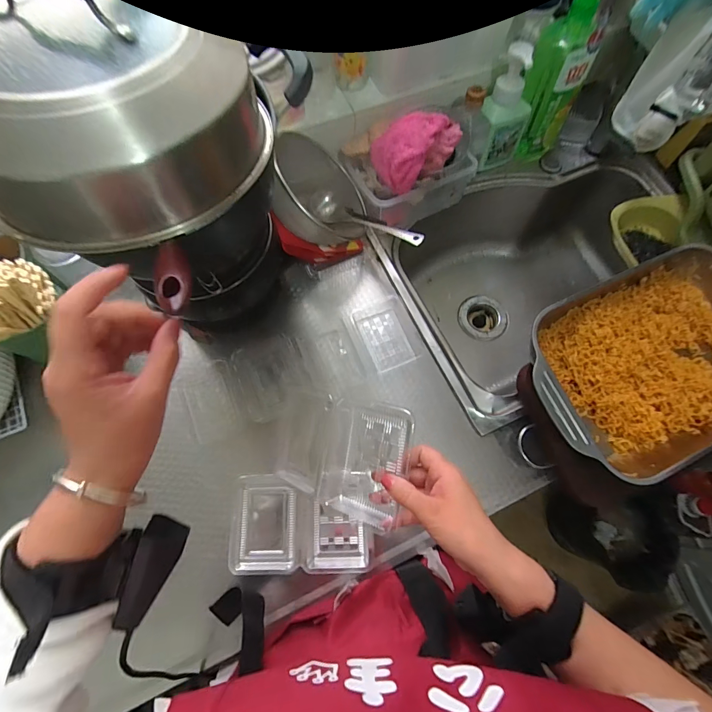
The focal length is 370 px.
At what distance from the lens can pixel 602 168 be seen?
75.0cm

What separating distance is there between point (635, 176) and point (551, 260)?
0.214 meters

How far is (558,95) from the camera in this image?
23.85 inches

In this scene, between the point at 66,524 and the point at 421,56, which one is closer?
the point at 66,524

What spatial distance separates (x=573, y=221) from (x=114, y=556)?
3.235 ft

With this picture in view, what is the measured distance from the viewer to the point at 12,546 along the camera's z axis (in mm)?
218

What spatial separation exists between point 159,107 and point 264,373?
0.361 meters

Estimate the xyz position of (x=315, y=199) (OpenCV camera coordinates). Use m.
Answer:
(-0.067, -0.258, 0.602)

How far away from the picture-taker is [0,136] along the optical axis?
0.241m

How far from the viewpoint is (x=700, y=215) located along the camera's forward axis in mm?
650

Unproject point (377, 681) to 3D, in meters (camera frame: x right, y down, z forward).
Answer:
(0.013, 0.198, 0.222)

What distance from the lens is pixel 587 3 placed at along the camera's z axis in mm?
538

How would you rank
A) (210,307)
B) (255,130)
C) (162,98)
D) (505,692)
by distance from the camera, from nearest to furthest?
1. (505,692)
2. (162,98)
3. (255,130)
4. (210,307)

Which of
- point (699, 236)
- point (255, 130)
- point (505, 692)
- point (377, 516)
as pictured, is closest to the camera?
point (505, 692)

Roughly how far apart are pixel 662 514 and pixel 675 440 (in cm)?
73.3

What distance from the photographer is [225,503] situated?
0.497 metres

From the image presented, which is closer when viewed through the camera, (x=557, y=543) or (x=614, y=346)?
(x=614, y=346)

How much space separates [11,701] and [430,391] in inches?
19.20

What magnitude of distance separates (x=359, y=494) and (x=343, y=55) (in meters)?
0.593

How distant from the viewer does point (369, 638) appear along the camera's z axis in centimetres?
33.1

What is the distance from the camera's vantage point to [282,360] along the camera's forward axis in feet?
1.829

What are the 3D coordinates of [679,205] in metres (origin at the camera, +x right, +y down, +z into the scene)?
(0.597, -0.279, 0.674)
